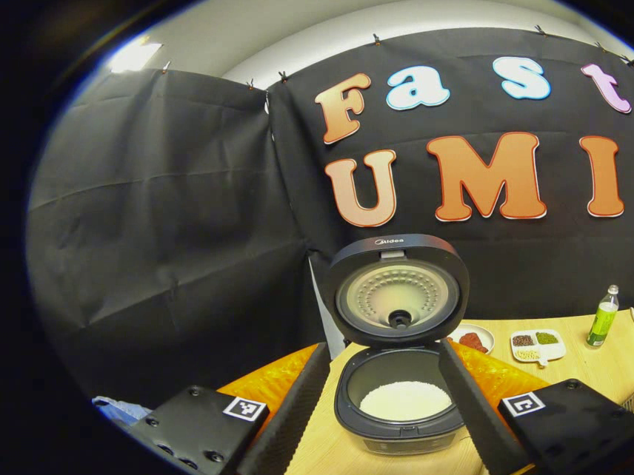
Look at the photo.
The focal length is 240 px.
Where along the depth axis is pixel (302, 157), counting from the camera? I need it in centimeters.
110.4 cm
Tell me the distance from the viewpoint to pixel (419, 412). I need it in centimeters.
29.0 cm
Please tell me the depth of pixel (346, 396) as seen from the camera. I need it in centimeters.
29.6 cm
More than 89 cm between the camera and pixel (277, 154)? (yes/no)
yes
